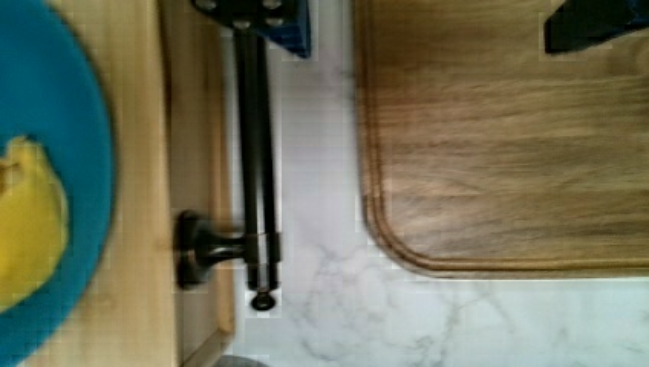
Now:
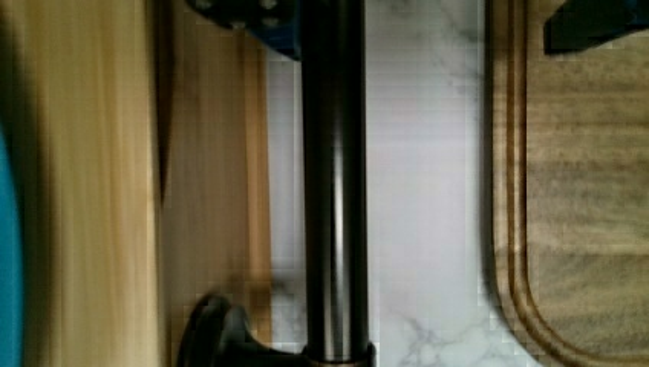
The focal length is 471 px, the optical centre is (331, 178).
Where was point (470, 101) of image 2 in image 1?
[349, 112]
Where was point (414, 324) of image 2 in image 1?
[323, 250]
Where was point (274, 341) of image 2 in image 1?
[236, 266]
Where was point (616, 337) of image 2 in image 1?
[437, 244]
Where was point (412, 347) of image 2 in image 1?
[322, 263]
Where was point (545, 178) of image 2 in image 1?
[390, 153]
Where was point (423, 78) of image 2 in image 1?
[321, 99]
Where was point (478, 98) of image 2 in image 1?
[352, 111]
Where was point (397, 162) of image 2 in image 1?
[308, 150]
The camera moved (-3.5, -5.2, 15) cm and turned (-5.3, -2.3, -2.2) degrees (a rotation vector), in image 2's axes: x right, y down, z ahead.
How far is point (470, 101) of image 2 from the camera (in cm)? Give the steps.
Match in image 1: (349, 112)
Lens distortion: small
Corrected for the turn = (349, 112) rotated by (5.3, 2.3, 2.2) degrees = (372, 68)
Shift in x = 372 - 470 = -98 px
Pixels from centre = 372 - 331 = 41 px
Depth = (focal length * move right - pixels from centre * move ahead) / shift = (471 * (-3.5) - 41 * 15) / (-98) = (-1648.5 - 615) / (-98) = -2263.5 / (-98) = 23.1 cm
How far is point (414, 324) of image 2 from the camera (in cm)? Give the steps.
Match in image 1: (323, 250)
Lens distortion: small
Corrected for the turn = (323, 250) rotated by (5.3, 2.3, 2.2) degrees = (340, 206)
Shift in y = 206 - 324 = -118 px
Pixels from centre = 206 - 178 = 28 px
Depth = (focal length * move down - pixels from centre * move ahead) / shift = (471 * (-5.2) - 28 * 15) / (-118) = (-2449.2 - 420) / (-118) = -2869.2 / (-118) = 24.3 cm
